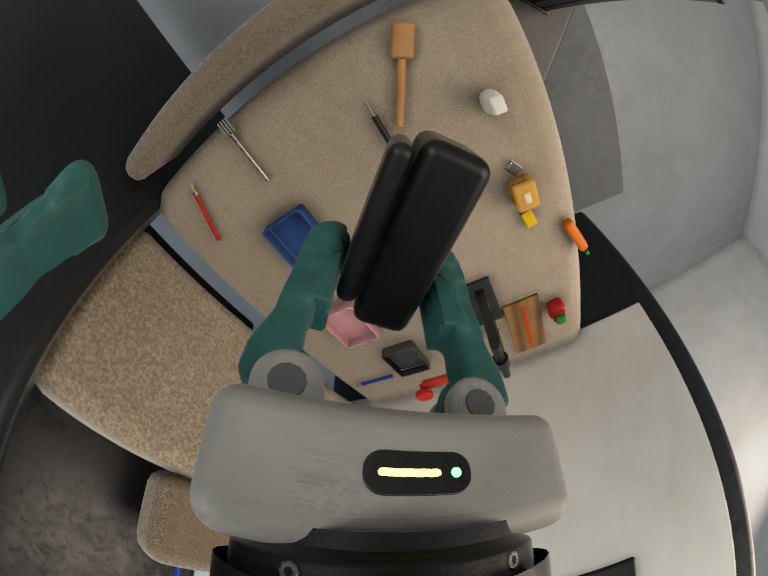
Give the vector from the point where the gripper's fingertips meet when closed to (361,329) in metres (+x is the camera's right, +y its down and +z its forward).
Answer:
(-0.053, 0.111, 0.563)

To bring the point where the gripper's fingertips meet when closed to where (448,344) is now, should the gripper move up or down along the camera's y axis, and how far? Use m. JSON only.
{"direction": "down", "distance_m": 0.032}

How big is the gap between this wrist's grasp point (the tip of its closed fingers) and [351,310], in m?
0.527

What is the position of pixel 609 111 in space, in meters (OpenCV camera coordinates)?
(1.041, -0.815, 0.897)

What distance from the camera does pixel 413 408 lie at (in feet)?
2.889

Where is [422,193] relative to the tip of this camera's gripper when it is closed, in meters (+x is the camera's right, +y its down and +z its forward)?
(0.011, -0.013, -0.045)

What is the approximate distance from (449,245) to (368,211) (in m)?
0.026

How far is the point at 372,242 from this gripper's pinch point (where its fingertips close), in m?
0.032

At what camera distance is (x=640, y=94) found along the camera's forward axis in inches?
31.35

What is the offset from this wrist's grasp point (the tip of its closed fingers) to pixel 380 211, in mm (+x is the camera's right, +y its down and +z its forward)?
(-1, -9, -39)

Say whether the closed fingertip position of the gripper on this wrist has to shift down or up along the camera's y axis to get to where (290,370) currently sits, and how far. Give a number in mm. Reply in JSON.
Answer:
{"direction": "down", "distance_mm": 32}

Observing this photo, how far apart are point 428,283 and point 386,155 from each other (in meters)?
0.043

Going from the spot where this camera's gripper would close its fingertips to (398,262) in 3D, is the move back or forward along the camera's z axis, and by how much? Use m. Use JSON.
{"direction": "back", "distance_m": 0.032}

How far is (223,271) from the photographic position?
569 millimetres

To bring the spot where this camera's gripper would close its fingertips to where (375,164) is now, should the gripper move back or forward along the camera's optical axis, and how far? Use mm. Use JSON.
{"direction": "forward", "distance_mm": 302}

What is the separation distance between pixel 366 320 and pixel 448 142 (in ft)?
0.217

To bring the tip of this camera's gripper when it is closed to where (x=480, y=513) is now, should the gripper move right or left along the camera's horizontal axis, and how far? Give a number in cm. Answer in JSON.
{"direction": "right", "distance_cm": 1.7}

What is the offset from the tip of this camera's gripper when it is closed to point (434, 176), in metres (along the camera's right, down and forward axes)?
(0.014, -0.017, -0.049)

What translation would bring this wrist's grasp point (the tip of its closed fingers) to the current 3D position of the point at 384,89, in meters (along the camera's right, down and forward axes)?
(0.001, -0.263, 0.222)

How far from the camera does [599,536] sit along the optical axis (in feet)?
1.182
